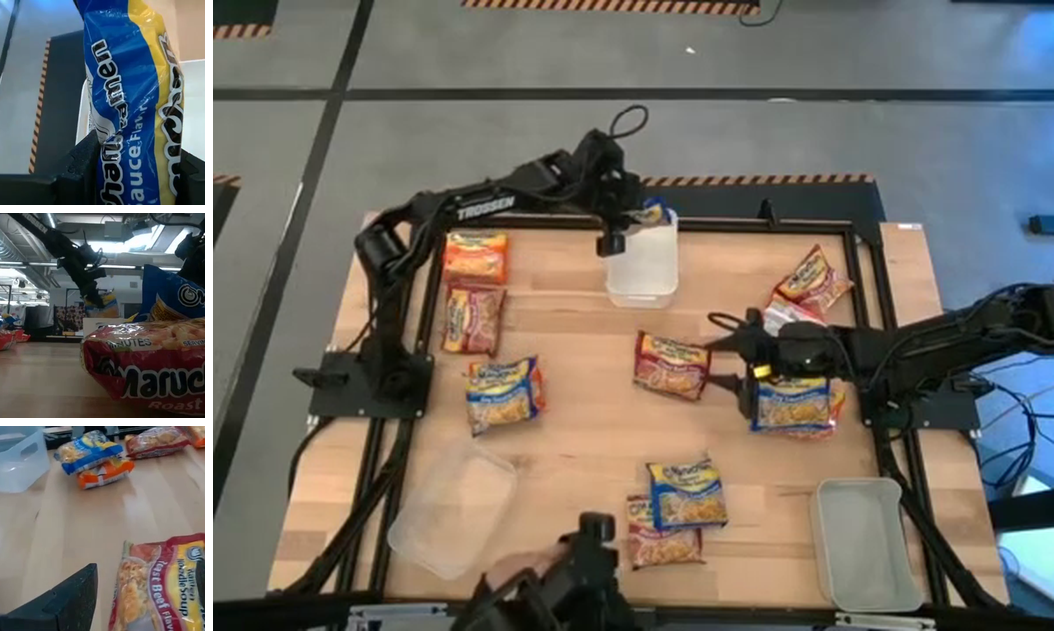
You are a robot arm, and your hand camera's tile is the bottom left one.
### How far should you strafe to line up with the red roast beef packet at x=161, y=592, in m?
0.02 metres to the right

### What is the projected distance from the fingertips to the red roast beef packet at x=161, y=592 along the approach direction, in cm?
Approx. 7 centimetres

